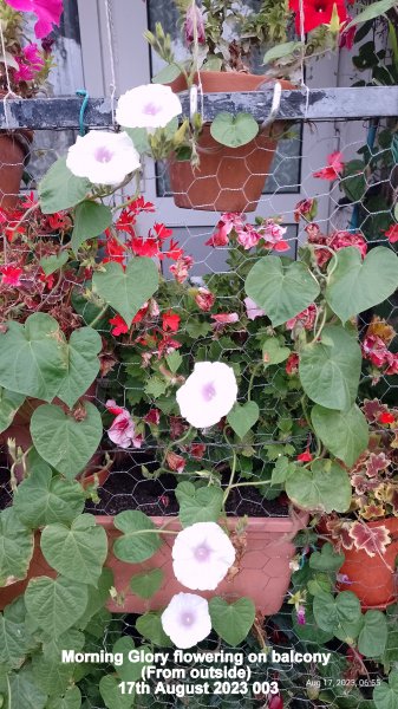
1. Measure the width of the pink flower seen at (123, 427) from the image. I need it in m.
That'd be about 0.042 metres.
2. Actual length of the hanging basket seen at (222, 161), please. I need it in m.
It's 0.201 metres long.
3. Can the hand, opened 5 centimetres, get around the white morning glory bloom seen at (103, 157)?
nope
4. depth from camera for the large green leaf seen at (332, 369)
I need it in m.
I'd say 1.179 metres.
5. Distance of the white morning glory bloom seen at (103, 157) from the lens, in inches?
Close to 43.8 inches.
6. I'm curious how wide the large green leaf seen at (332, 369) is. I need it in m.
Something like 0.082 metres.
